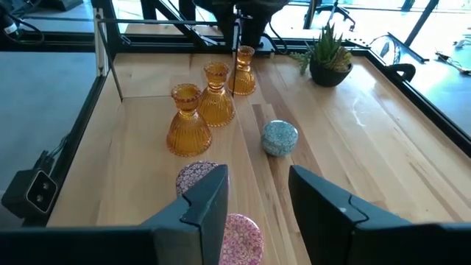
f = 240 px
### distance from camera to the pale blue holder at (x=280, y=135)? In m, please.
0.403

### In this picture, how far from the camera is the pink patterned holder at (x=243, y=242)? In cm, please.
23.2

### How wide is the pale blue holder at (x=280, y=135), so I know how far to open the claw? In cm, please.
5.8

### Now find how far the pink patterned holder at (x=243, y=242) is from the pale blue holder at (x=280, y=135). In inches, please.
8.3

